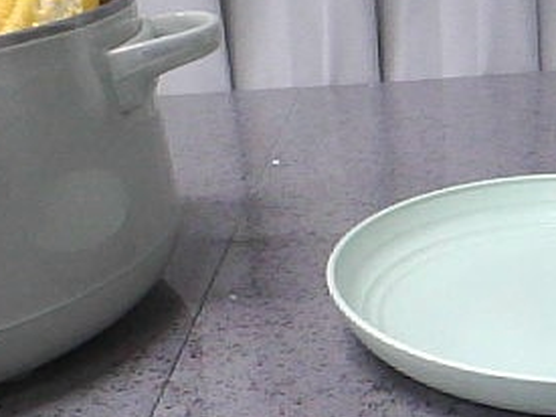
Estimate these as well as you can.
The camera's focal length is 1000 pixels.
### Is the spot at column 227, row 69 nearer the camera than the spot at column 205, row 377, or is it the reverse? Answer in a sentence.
Checking the spot at column 227, row 69 against the spot at column 205, row 377, the one with less depth is the spot at column 205, row 377.

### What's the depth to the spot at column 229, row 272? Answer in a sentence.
The camera depth at the spot at column 229, row 272 is 488 millimetres.

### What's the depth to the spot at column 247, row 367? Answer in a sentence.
Along the camera's viewing axis, the spot at column 247, row 367 is 396 millimetres out.

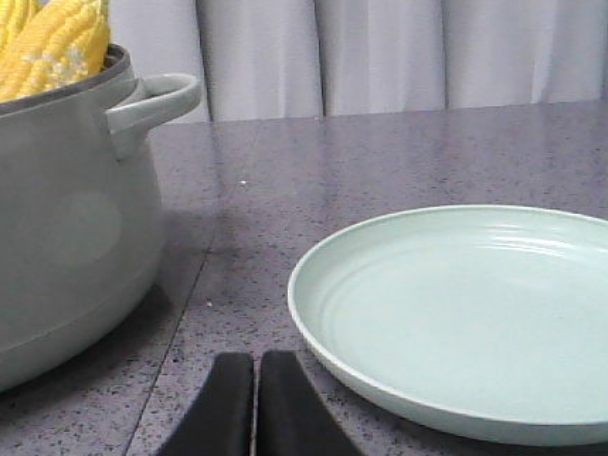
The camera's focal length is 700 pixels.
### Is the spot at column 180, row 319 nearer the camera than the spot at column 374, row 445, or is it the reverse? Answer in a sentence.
Checking the spot at column 180, row 319 against the spot at column 374, row 445, the one with less depth is the spot at column 374, row 445.

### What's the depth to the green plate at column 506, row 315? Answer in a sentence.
The camera depth at the green plate at column 506, row 315 is 354 millimetres.

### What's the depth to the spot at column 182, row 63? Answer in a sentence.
Along the camera's viewing axis, the spot at column 182, row 63 is 744 millimetres out.

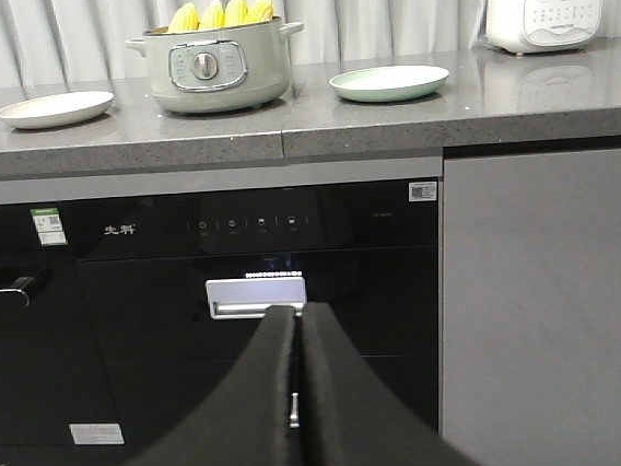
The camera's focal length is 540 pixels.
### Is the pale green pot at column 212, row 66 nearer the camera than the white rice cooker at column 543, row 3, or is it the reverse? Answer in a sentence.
Checking the pale green pot at column 212, row 66 against the white rice cooker at column 543, row 3, the one with less depth is the pale green pot.

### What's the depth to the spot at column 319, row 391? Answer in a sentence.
The camera depth at the spot at column 319, row 391 is 85 millimetres.

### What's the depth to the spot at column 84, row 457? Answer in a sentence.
Along the camera's viewing axis, the spot at column 84, row 457 is 1094 millimetres out.

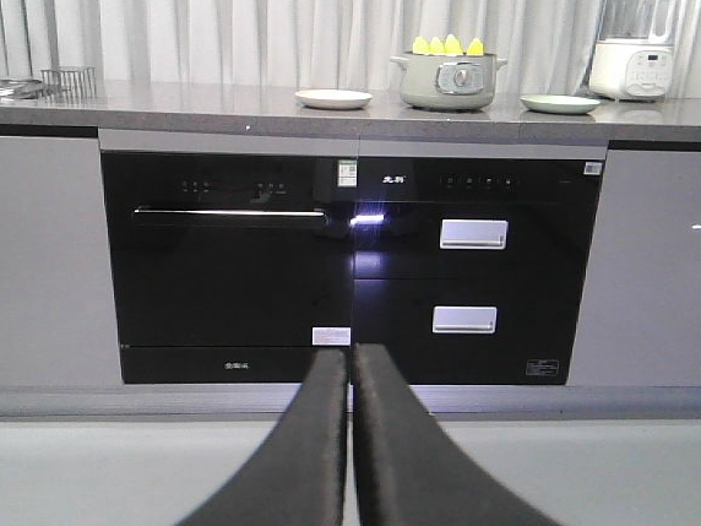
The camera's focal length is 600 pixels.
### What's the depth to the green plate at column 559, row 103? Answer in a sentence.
The camera depth at the green plate at column 559, row 103 is 1475 millimetres.

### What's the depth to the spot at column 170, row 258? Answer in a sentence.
Along the camera's viewing axis, the spot at column 170, row 258 is 1457 millimetres out.

